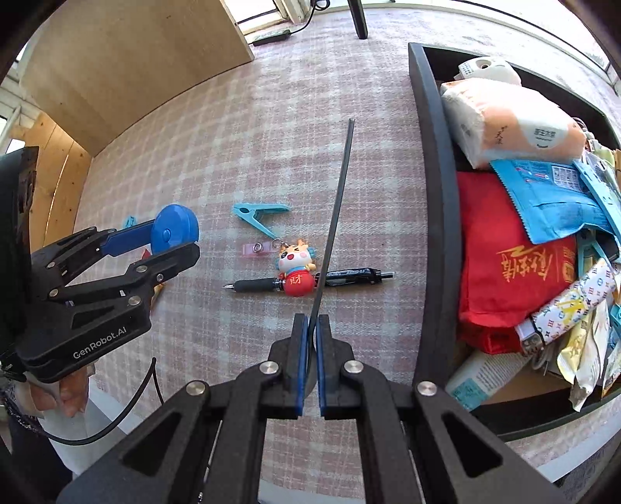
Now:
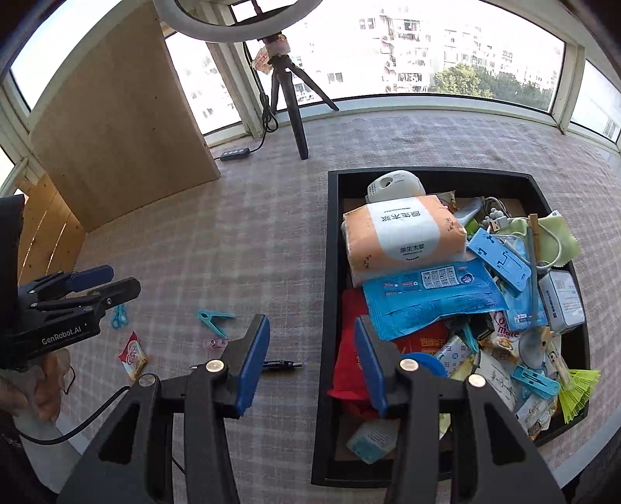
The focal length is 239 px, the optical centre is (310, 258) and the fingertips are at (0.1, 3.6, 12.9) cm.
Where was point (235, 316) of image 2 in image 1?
[291, 207]
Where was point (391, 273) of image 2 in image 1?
[519, 157]
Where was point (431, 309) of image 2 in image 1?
[576, 212]
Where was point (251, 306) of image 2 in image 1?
[313, 194]
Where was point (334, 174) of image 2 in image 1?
[418, 46]
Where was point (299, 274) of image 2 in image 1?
[380, 153]
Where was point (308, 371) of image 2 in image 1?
[400, 284]
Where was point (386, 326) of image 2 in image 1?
[538, 222]
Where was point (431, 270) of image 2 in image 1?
[558, 166]
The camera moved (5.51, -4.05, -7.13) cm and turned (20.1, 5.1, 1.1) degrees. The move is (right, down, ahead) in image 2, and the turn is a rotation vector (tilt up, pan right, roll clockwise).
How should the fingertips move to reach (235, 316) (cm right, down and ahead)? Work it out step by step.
Match in image 1: (291, 207)
Lens distortion: too large to triangulate
Depth ≈ 27.5 cm
Right of the camera ≈ -9.1 cm
Down from the camera ≈ 7.0 cm
From the fingertips = (right, down, depth) - fingertips = (-9.1, 7.0, 27.5) - (0.1, 3.6, 12.9) = (-9.2, 3.4, 14.6) cm
If I closed now, would that point be between the fingertips? no
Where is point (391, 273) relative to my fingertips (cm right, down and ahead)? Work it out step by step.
Match in image 1: (519, 157)
Lens distortion: too large to triangulate
Depth ≈ 19.7 cm
Right of the camera ≈ 6.9 cm
Down from the camera ≈ 1.3 cm
From the fingertips = (right, down, depth) - fingertips = (6.9, 1.3, 19.7) - (0.1, 3.6, 12.9) = (6.8, -2.3, 6.8) cm
If I closed now, would that point be between the fingertips? no
